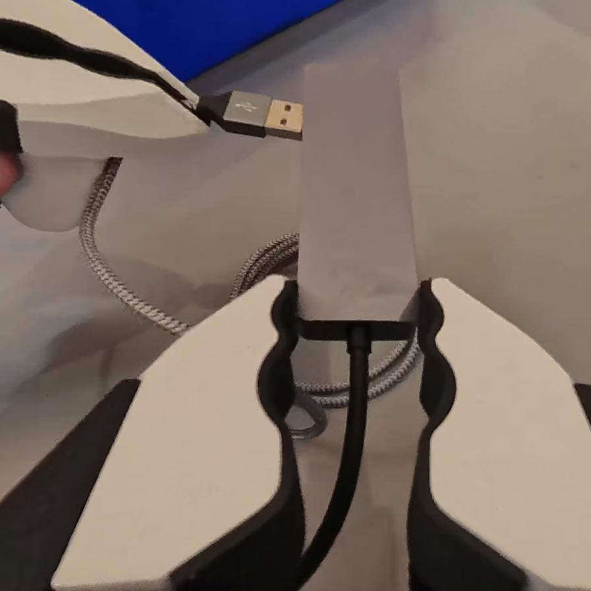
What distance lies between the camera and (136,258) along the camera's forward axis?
0.297 meters

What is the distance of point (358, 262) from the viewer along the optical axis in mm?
142

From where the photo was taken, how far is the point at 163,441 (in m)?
0.083

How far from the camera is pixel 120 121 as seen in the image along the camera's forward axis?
169 millimetres

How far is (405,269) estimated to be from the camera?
0.140 metres

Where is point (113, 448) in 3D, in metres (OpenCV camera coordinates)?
(-0.026, 0.023, 0.082)

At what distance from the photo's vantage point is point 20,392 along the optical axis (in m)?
0.263

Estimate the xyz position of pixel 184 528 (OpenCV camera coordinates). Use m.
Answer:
(-0.014, 0.030, 0.069)

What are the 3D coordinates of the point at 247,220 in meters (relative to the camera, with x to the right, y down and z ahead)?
(-0.024, -0.038, 0.296)

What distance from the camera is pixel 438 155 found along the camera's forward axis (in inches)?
11.59

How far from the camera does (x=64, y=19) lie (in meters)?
0.183

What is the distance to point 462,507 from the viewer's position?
0.067 meters
